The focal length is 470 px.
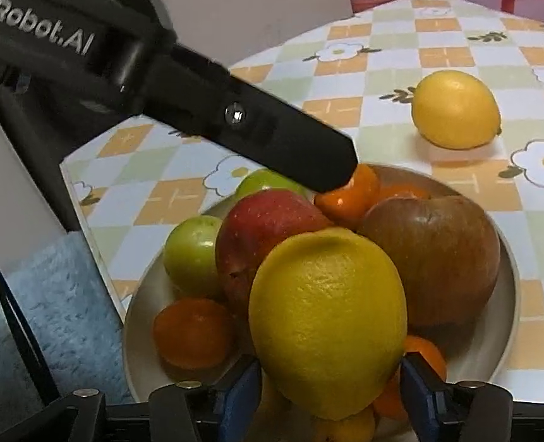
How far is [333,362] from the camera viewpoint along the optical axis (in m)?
0.123

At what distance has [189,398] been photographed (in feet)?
0.313

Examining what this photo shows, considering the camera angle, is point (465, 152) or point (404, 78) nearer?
point (465, 152)

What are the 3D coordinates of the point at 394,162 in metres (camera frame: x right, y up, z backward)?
(0.086, 0.042, -0.324)

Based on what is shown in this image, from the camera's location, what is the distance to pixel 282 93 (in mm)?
457

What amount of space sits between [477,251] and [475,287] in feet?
0.048

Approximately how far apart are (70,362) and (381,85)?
349 millimetres

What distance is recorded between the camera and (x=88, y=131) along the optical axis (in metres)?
1.058

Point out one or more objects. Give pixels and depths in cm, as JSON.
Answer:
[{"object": "beige round plate", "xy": [505, 310], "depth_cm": 18.6}, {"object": "large yellow lemon", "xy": [328, 323], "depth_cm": 12.3}]

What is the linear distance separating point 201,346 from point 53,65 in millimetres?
155

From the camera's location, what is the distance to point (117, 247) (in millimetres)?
338

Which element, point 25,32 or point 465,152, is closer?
point 25,32

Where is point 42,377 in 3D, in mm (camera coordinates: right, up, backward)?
(-141, -90, -250)

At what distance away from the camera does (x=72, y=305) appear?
312 millimetres

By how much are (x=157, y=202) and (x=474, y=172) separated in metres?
0.238

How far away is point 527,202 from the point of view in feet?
0.853

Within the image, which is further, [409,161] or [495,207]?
[409,161]

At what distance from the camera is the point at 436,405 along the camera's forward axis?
9.7cm
